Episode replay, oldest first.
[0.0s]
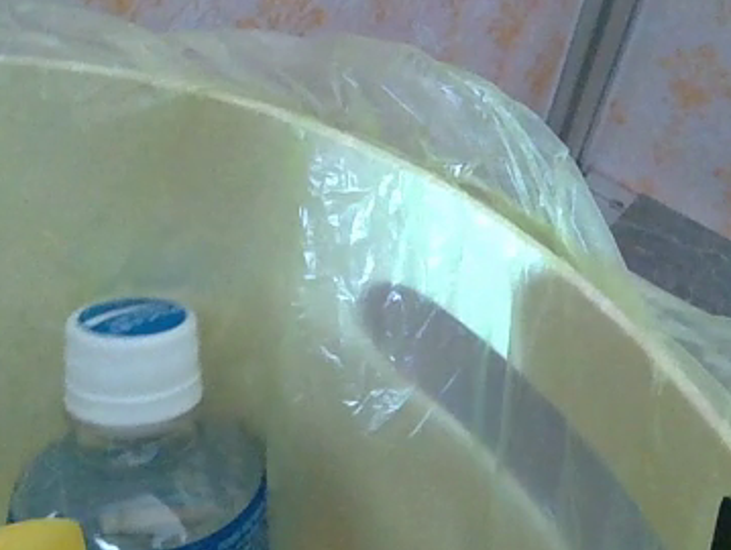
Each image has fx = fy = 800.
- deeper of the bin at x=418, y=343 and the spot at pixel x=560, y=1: The spot at pixel x=560, y=1.
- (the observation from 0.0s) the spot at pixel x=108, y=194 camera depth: 17.0 centimeters.
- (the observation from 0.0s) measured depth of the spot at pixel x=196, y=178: 16.5 centimeters.
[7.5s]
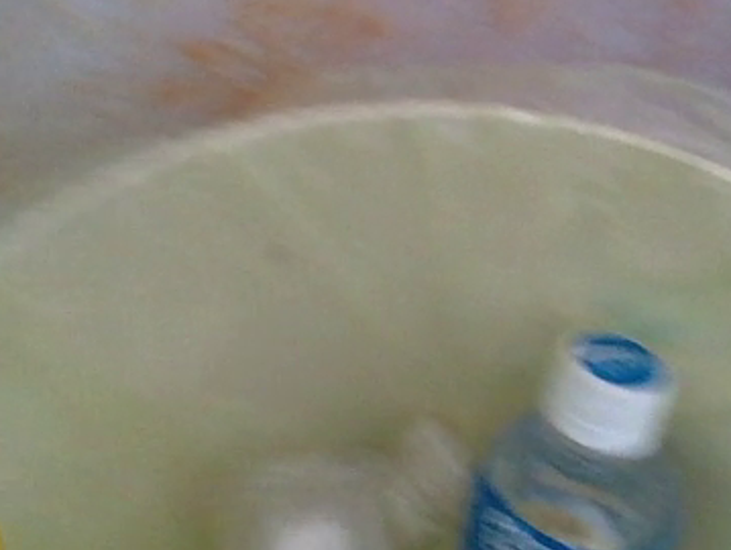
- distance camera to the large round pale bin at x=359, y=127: 16.6 centimeters.
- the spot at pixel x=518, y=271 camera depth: 20.3 centimeters.
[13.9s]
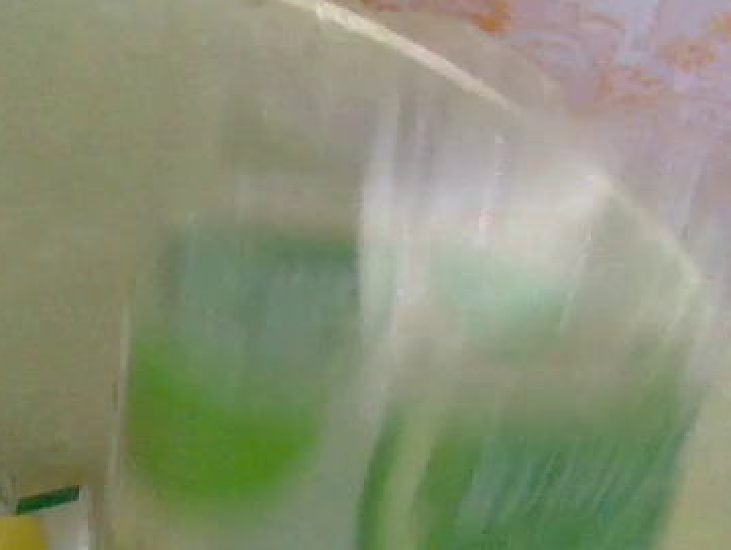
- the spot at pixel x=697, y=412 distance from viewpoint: 14.2 centimeters.
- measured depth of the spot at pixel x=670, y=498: 15.3 centimeters.
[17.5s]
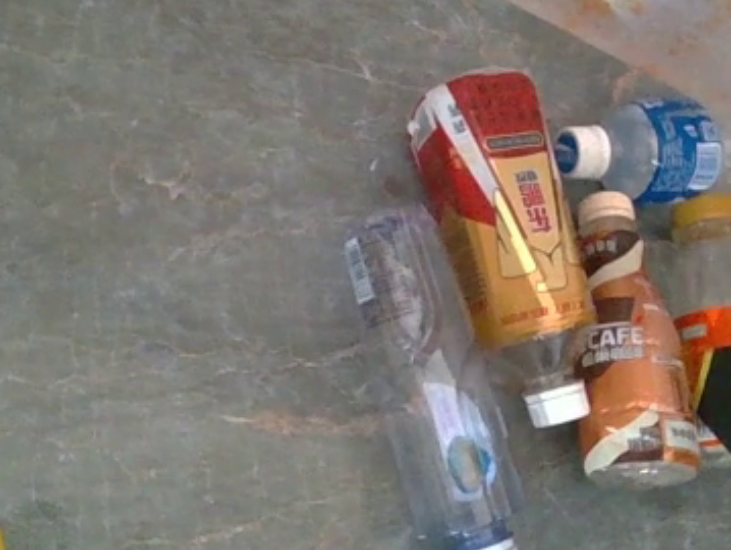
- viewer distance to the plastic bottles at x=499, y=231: 39.2 centimeters.
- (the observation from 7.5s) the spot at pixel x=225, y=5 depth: 17.2 centimeters.
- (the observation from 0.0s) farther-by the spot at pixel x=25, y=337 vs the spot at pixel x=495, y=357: 4.4 centimeters.
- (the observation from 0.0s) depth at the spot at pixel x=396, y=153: 14.7 centimeters.
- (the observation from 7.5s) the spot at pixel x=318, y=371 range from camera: 24.3 centimeters.
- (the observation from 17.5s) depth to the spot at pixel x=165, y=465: 36.3 centimeters.
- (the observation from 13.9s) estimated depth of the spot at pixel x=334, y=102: 11.3 centimeters.
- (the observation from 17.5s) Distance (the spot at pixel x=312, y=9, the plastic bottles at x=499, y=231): 17.9 centimeters.
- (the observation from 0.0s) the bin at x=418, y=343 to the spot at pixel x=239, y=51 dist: 6.7 centimeters.
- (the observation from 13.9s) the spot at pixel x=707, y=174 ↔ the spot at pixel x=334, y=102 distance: 14.3 centimeters.
